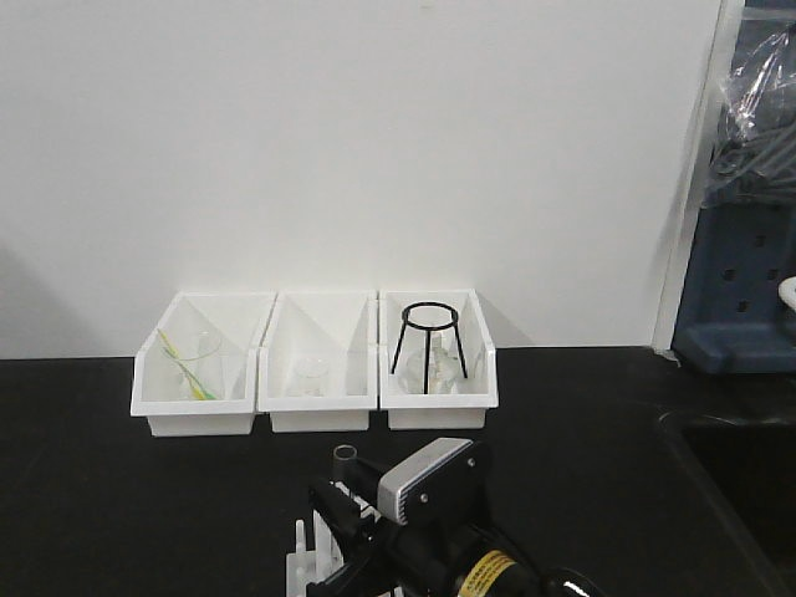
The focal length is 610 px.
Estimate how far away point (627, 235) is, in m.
0.963
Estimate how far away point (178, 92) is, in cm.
85.6
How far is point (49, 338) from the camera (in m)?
0.993
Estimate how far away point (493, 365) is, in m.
0.808
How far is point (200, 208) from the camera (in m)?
0.915
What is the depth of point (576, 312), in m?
1.008
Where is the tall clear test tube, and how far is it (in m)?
(346, 463), 0.472 m
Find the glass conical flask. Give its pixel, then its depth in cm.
(443, 374), 91.0 cm
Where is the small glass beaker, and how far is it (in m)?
(312, 373), 0.942 m
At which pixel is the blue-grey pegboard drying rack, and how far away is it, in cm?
(731, 320), 99.6 cm
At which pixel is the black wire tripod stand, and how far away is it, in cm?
(453, 323), 98.8 cm
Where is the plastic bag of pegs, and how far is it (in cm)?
(754, 144), 82.1 cm
